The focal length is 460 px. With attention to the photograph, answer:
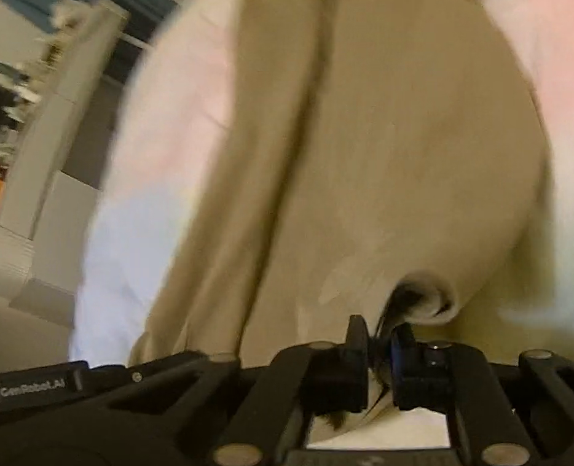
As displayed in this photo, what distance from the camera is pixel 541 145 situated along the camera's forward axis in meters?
0.195

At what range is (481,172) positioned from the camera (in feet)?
0.663

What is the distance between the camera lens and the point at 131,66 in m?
1.937

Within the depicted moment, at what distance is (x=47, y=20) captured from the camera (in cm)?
176.2

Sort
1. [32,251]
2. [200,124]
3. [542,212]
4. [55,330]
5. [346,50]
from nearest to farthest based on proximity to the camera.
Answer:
1. [542,212]
2. [346,50]
3. [200,124]
4. [32,251]
5. [55,330]

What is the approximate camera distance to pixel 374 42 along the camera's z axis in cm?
29.5

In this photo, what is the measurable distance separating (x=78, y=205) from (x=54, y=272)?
228 mm

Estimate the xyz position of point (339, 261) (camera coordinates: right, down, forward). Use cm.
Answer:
(2.6, 1.5, 23.0)

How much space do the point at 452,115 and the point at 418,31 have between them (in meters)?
0.081

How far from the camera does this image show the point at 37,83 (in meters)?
1.567

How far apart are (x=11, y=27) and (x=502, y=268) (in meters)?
2.278

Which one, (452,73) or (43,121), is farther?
(43,121)

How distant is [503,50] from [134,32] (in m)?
1.989

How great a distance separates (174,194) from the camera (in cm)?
46.0

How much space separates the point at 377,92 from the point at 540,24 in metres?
0.110

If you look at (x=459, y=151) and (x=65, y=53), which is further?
(x=65, y=53)

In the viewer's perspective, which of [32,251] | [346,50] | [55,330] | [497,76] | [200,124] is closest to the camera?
[497,76]

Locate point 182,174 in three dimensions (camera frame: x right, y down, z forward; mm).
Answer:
(-109, -59, 460)

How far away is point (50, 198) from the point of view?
1233 mm

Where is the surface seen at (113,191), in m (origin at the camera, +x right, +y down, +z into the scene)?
(-0.241, -0.055, 0.597)

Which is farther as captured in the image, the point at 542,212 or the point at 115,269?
the point at 115,269

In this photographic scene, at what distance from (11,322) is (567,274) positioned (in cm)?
158.3

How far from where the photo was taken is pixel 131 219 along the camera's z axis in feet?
1.709
